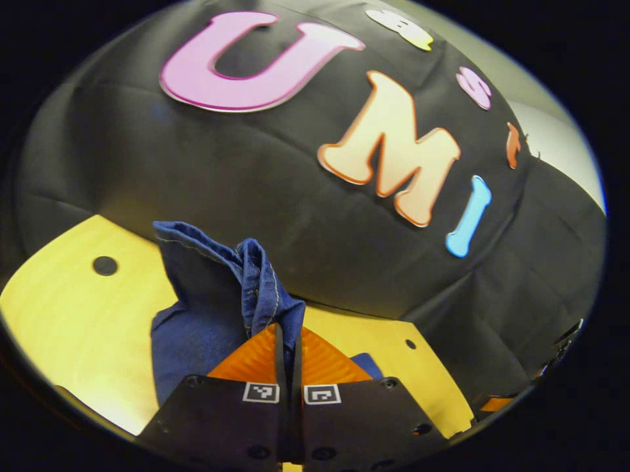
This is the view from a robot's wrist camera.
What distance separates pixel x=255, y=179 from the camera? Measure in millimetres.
Roughly 333 millimetres from the viewpoint.
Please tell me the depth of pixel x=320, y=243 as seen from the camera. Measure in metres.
0.422 metres, roughly.
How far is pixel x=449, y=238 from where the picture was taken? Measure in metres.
About 0.507 metres.
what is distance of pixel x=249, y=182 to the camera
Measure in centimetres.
33.4 centimetres.
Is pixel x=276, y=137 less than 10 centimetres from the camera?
No
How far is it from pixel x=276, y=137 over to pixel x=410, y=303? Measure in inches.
Roughly 24.5 inches.
